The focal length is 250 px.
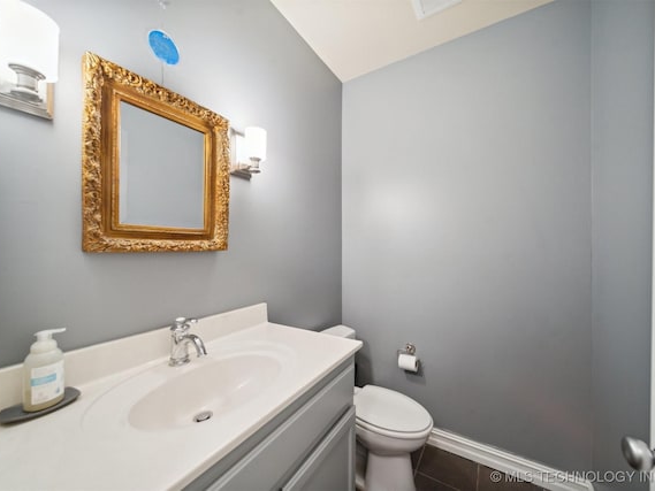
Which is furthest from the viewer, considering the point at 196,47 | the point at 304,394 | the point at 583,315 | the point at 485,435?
the point at 485,435

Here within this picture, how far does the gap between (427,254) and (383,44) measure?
1.27 meters

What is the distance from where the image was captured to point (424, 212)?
149 cm

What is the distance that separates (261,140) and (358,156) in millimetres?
855

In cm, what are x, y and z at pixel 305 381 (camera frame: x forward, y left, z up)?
(68, 6, -37)

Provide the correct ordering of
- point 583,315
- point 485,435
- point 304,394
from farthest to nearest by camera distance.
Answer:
1. point 485,435
2. point 583,315
3. point 304,394

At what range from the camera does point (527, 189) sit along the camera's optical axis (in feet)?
4.04

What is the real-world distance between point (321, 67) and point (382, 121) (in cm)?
52

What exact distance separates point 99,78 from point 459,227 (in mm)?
1573

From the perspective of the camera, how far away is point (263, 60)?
1206 mm

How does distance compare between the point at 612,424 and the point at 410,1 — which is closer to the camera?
the point at 612,424

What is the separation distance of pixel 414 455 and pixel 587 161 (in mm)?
1738

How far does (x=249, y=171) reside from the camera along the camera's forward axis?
3.58 feet

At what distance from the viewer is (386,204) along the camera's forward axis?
161 centimetres

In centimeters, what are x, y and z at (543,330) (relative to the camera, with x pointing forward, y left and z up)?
(119, -106, -42)

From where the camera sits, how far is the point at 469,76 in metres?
1.38

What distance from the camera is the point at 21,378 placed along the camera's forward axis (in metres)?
0.58

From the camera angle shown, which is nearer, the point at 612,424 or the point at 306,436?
the point at 306,436

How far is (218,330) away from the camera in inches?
38.7

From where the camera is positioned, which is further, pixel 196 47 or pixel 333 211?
pixel 333 211

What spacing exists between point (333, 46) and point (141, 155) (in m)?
1.32

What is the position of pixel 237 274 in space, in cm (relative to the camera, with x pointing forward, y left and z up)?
(109, 39, -13)

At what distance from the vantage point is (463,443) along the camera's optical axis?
1354 millimetres
